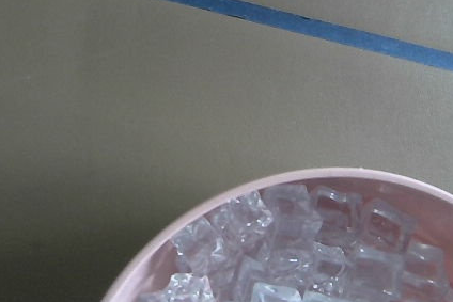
* **width of the ice seen at x=388, y=226 in scene:** 2.5 centimeters
* **depth of the ice seen at x=388, y=226:** 23.7 centimeters
